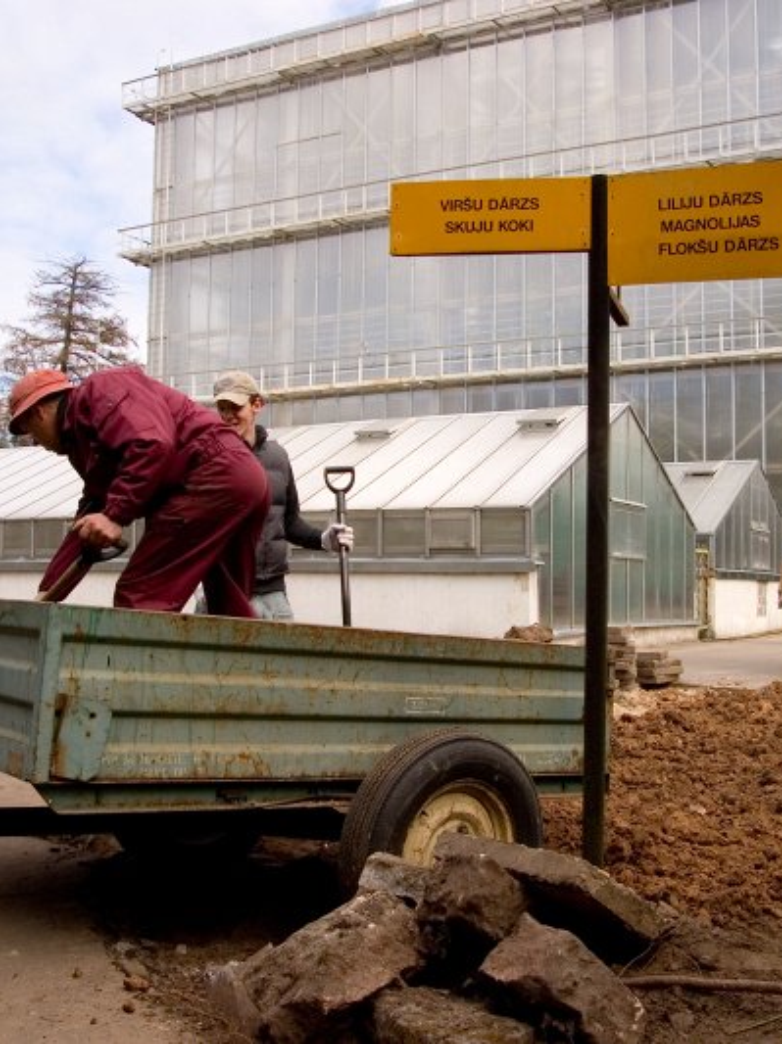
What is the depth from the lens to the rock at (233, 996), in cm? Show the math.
Edge pixels: (238, 959), (251, 1043)
Actual size across the view: about 21.8 cm
Apparent size = sqrt((251 - 238)^2 + (1043 - 959)^2) = 85 px
Focal length: about 1140 px
Depth = focal length * actual size / apparent size = 1140 * 21.8 / 85 = 292.4 cm
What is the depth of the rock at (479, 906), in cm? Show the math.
Edge pixels: (469, 855), (469, 972)
Actual size across the view: about 30.3 cm
Apparent size = 972 - 855 = 117 px
Depth = focal length * actual size / apparent size = 1140 * 30.3 / 117 = 295.2 cm
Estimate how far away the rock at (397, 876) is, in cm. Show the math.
Edge pixels: (361, 872), (425, 888)
Actual size across the view: about 18.6 cm
Apparent size = sqrt((425 - 361)^2 + (888 - 872)^2) = 66 px
Depth = focal length * actual size / apparent size = 1140 * 18.6 / 66 = 321.3 cm
